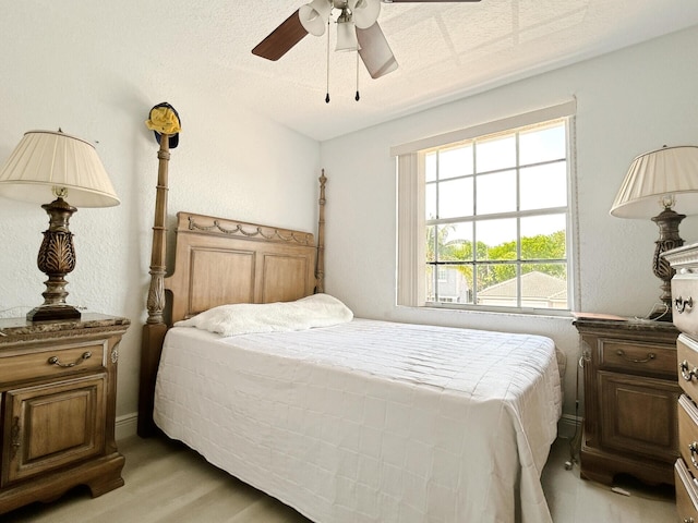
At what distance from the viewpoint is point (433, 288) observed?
303cm

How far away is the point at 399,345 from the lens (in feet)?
5.90

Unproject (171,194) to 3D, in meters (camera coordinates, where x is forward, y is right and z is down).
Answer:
(2.45, -1.32, -0.50)

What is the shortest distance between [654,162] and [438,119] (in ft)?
5.43

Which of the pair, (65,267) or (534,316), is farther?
(534,316)

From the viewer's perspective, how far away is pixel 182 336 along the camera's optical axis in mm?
2076

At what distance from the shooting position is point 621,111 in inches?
85.3

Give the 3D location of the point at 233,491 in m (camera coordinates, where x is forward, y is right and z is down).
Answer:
(1.62, -0.56, 1.13)

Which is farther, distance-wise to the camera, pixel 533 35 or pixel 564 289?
pixel 564 289

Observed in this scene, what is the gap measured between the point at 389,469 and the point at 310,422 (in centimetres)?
38

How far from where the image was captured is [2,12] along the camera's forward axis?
178cm

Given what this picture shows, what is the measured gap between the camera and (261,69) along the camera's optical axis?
2.40 meters

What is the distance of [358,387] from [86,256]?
1901 millimetres

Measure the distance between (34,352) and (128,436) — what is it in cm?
107

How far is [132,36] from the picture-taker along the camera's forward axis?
212cm

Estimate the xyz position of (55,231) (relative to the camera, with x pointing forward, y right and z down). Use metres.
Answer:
(1.62, -1.44, -0.15)

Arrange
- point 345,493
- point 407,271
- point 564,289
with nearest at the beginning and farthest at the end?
point 345,493, point 564,289, point 407,271

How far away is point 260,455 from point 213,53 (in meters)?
2.47

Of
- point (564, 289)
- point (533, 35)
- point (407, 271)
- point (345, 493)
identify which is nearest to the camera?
point (345, 493)

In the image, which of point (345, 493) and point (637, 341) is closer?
point (345, 493)

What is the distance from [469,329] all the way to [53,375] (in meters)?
2.46

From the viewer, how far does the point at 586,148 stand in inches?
89.3

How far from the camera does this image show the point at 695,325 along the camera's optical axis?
896 mm
